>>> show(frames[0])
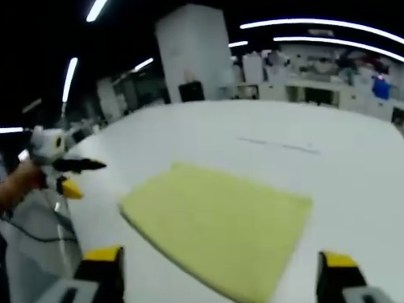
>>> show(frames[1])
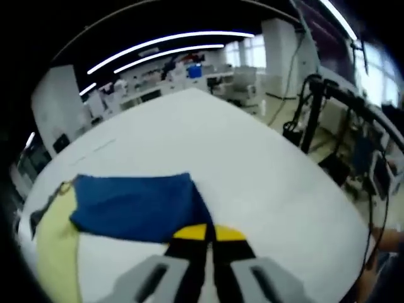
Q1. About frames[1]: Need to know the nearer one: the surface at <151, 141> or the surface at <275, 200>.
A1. surface at <275, 200>

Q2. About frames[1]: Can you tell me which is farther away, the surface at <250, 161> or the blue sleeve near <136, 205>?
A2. surface at <250, 161>

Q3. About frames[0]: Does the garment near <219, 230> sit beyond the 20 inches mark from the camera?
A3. Nope.

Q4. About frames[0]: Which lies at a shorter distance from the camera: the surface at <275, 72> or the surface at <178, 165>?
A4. surface at <178, 165>

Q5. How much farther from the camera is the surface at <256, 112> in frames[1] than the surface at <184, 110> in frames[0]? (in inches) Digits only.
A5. 48

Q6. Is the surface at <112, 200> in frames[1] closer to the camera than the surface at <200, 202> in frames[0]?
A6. Yep.

